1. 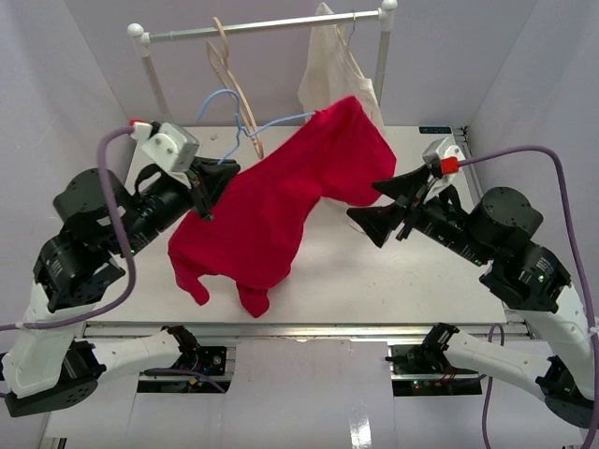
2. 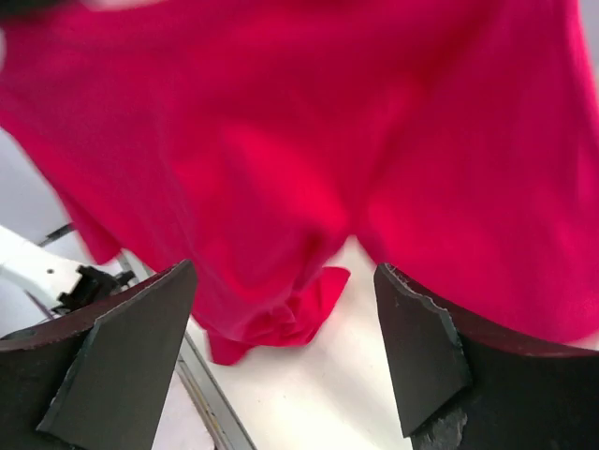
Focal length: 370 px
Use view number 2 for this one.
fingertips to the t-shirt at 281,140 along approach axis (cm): 12.2
